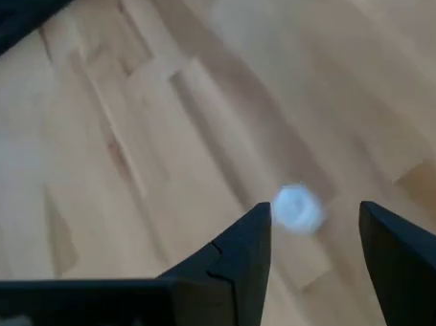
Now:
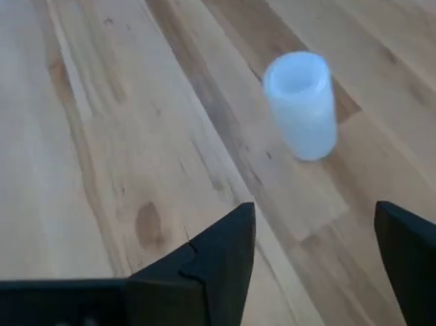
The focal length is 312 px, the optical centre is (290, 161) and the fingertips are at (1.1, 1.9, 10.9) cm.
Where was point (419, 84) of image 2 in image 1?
[381, 172]
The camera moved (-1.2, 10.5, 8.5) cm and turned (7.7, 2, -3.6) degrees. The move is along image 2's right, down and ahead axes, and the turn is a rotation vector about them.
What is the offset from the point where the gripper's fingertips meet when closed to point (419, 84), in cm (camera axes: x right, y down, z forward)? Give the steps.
Match in image 1: (381, 172)
Lens distortion: small
Without the rotation = (381, 172) rotated by (-7.7, -2, 3.6) degrees = (368, 220)
Shift in y = 220 − 84 = 136 px
Pixels from centre = 220 − 161 = 59 px
Depth = (focal length × move down − pixels from centre × move ahead) ÷ shift = (312 × 10.5 − 59 × 8.5) ÷ 136 = (3276 − 501.5) ÷ 136 = 2774.5 ÷ 136 = 20.4 cm
Right of the camera = (x − centre x) × depth ÷ focal length = (419 − 290) × 20.4 ÷ 312 = 8.4 cm
Down from the camera = (y − centre y) × depth ÷ focal length = (84 − 161) × 20.4 ÷ 312 = -5.0 cm
From the fingertips = (right, down, depth) − fingertips = (8.4, -5.0, 20.4) − (1.1, 1.9, 10.9) = (7.3, -6.9, 9.5) cm
Between the fingers? no
